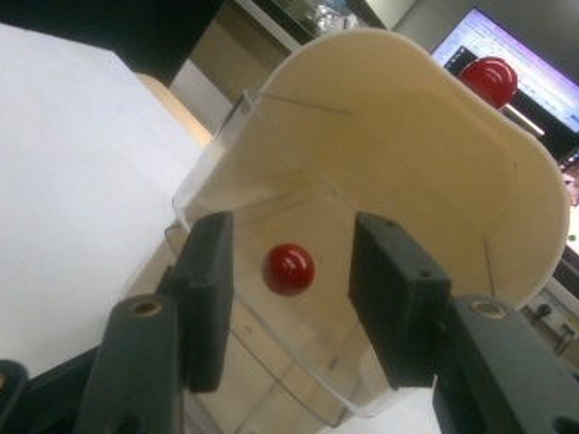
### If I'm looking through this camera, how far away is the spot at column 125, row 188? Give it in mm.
about 330 mm

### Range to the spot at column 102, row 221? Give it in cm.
about 28.3 cm

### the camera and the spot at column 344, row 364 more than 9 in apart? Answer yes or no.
no

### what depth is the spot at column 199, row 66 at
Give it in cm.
about 193.9 cm

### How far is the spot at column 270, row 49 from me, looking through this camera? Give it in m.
about 1.778 m

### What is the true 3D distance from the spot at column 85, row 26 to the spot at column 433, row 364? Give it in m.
about 1.114 m

